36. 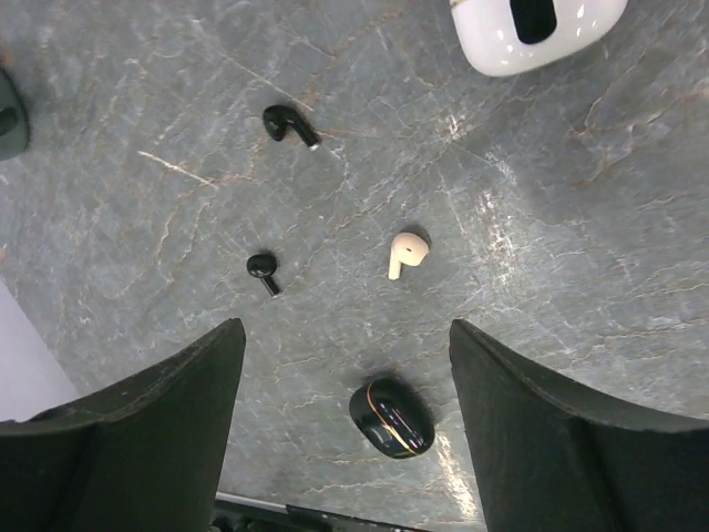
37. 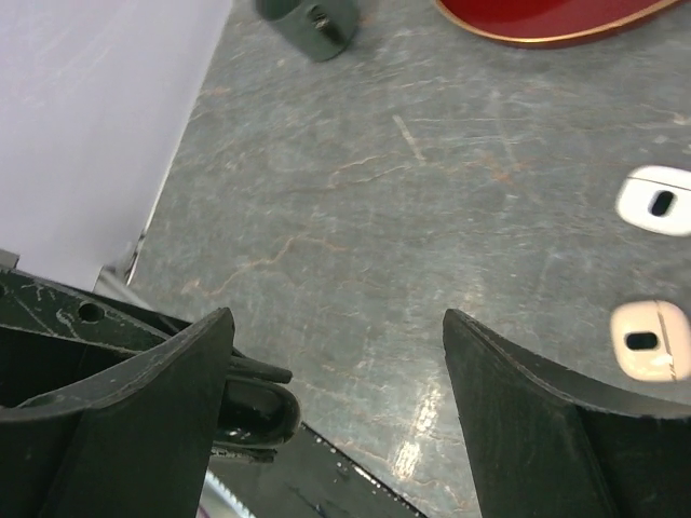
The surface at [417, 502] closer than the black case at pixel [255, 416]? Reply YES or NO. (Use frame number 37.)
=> NO
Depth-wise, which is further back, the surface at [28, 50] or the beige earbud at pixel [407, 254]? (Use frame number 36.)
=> the surface at [28, 50]
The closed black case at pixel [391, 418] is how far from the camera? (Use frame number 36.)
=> around 10.0 inches
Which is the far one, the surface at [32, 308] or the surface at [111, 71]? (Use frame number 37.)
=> the surface at [111, 71]
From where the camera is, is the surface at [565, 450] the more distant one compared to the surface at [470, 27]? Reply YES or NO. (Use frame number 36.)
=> NO
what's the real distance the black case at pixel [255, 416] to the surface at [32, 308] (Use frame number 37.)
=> around 3.7 inches
